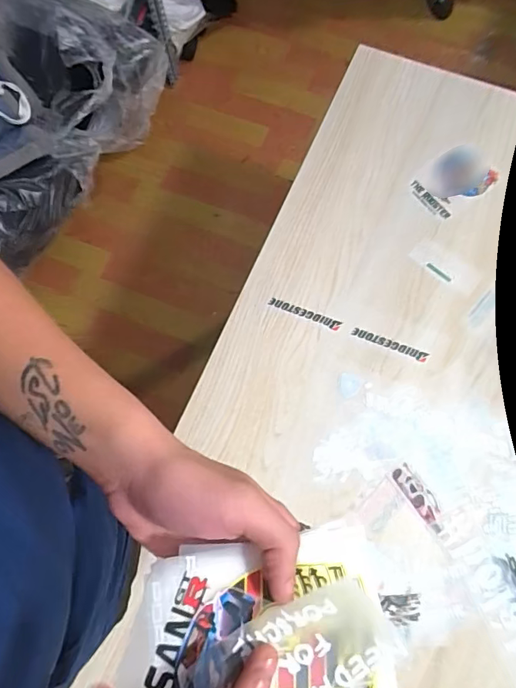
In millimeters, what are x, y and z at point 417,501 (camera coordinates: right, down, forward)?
(183, 181, 526)

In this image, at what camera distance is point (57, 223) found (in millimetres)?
1251

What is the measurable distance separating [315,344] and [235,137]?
3.745ft

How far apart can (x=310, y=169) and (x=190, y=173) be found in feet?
3.094

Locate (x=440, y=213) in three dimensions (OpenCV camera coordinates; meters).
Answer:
(0.243, -0.174, 0.612)

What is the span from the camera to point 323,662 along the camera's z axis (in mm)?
233

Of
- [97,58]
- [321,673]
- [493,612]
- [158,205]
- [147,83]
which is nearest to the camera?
[321,673]

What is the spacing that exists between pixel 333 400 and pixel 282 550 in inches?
13.47

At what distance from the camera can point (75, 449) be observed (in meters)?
0.264

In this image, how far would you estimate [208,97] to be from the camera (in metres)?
1.515

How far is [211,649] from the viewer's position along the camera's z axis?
23.1 cm

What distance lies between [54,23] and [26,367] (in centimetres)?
124.5

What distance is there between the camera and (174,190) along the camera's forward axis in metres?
1.495

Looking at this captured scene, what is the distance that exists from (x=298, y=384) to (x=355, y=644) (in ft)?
1.136

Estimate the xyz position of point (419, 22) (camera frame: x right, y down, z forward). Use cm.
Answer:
(55.1, -109.3, 156.2)

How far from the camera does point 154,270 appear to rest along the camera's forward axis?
145.3 cm

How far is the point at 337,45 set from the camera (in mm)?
1519

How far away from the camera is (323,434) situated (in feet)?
1.793

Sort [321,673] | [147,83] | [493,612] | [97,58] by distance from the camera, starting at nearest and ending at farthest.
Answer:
[321,673], [493,612], [97,58], [147,83]

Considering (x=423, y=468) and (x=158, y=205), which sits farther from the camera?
(x=158, y=205)

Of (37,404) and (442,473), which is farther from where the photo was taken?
(442,473)

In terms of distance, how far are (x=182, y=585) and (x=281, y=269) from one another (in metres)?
0.435
